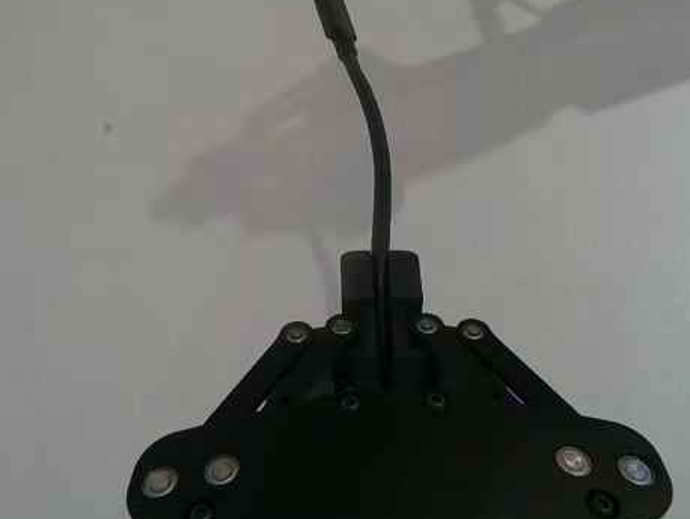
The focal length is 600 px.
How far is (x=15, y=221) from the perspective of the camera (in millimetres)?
323

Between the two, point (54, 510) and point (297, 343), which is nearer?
point (297, 343)

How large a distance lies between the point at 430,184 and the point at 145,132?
6.87 inches

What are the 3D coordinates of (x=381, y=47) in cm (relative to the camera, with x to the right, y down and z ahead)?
(2.1, -11.8, 32.3)

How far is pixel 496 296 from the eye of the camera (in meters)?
0.239

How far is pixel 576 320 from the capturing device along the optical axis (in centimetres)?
22.7

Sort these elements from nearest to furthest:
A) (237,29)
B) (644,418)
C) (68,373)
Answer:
(644,418)
(68,373)
(237,29)

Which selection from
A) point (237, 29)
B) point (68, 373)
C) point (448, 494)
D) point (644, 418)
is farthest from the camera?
point (237, 29)

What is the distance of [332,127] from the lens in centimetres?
31.0

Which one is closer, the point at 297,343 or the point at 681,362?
the point at 297,343

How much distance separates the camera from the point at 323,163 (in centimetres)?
29.8

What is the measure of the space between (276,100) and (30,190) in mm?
147

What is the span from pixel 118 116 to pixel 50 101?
6.1 cm

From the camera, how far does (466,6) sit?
32.4cm

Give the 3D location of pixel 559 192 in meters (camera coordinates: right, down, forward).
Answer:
(0.094, -0.030, 0.257)

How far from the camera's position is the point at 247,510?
0.094 metres

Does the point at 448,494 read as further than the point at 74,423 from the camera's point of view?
No

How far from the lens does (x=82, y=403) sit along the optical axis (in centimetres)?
25.5

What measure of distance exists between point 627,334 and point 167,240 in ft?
0.680

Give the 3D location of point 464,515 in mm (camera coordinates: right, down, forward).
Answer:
(19, 39, 93)

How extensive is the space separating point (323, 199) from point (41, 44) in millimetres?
281

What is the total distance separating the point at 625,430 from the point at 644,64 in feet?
0.765

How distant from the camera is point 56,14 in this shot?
441mm
